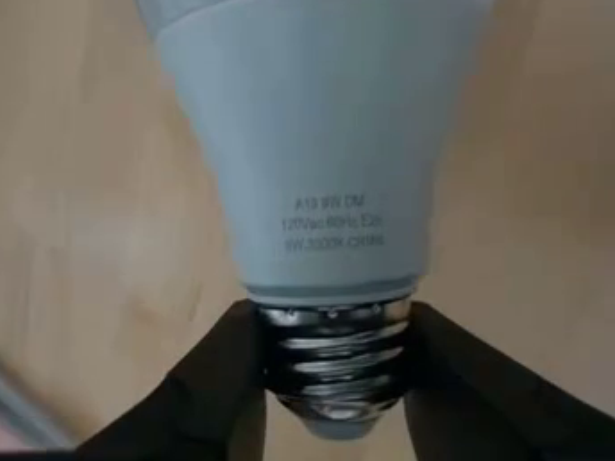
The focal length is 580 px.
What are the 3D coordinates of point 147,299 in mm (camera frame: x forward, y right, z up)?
(256, -72, -31)

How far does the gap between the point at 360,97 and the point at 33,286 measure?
26.4 cm

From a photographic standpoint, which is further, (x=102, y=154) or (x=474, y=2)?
(x=102, y=154)

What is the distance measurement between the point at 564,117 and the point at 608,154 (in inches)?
0.62

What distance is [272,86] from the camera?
0.269 feet

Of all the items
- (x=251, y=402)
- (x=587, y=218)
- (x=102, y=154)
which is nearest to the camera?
(x=251, y=402)

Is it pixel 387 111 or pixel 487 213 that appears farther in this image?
pixel 487 213

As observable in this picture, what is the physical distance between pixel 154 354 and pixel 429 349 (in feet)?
0.643

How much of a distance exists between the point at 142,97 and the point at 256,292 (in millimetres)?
172

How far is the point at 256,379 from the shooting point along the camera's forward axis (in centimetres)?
7.9

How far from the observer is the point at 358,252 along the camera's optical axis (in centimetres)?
8.7

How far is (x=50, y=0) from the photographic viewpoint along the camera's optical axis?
0.843ft

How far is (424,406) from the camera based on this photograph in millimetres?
90

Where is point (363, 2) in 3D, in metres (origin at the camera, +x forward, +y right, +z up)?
(0.079, 0.008, 0.031)

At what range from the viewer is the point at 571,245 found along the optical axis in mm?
171

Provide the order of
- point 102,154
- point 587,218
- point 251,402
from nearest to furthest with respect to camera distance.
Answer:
point 251,402
point 587,218
point 102,154

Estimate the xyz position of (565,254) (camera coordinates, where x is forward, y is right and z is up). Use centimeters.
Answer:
(17.2, 7.5, -0.7)

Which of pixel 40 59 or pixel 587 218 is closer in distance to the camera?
pixel 587 218

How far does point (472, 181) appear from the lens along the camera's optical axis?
18.1 centimetres

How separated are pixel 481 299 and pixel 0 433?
0.255 metres

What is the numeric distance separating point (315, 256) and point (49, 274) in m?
0.239

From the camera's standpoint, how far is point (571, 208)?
0.169 m

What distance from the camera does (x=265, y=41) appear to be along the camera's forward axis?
0.080 metres
